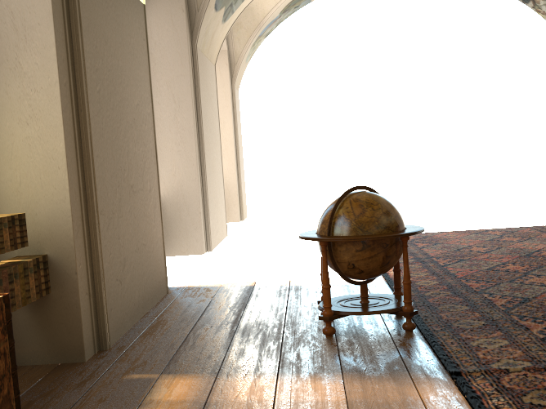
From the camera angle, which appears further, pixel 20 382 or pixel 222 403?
pixel 20 382

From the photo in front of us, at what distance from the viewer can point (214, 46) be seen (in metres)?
17.0

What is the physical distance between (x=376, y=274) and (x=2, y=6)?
4259 mm

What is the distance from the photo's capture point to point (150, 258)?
9312mm

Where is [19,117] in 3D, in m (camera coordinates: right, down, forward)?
(-2.28, -0.78, 6.59)

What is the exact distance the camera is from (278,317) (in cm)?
810

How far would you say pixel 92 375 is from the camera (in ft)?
20.5

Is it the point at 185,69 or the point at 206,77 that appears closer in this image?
the point at 185,69

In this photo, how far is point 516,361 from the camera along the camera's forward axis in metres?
5.71

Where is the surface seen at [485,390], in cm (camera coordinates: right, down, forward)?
(150, 132, 505)

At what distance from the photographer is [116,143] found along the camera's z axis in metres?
8.02

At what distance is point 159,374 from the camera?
612 centimetres

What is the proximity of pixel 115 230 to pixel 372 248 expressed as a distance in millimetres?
2746

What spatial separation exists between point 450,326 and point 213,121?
425 inches

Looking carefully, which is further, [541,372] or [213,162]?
[213,162]

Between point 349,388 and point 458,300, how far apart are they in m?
3.27

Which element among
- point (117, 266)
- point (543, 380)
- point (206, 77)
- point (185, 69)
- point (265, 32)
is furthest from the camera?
point (265, 32)

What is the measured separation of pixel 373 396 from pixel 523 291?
13.3 ft

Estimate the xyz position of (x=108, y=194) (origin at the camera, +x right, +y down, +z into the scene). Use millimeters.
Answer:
(-1704, -99, 7547)

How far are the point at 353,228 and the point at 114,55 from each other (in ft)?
11.2

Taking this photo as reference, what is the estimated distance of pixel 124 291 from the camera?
791 centimetres

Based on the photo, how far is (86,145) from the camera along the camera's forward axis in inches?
276

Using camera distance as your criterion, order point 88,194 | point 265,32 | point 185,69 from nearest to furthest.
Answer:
point 88,194 → point 185,69 → point 265,32
